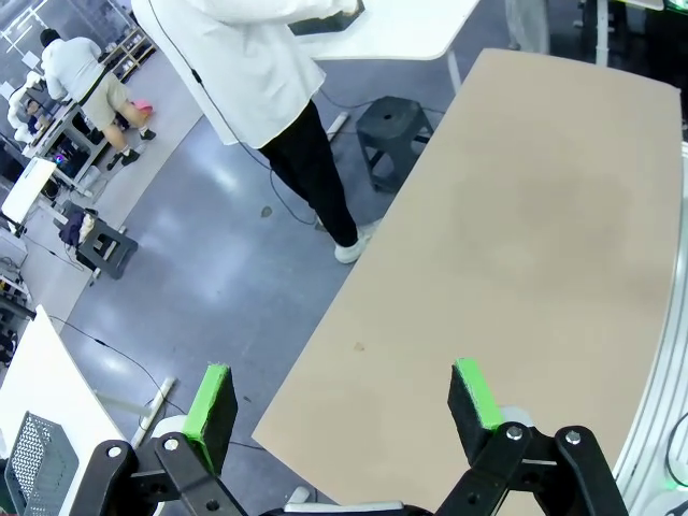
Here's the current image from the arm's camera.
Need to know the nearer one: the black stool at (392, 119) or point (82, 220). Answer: the black stool at (392, 119)
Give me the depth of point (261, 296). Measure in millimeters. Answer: 2043 mm
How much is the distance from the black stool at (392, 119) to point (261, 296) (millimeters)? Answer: 1115 mm
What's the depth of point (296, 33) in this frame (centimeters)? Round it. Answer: 151 cm
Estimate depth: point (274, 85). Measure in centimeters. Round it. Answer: 106 cm
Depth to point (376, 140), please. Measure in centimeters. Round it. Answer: 169 cm
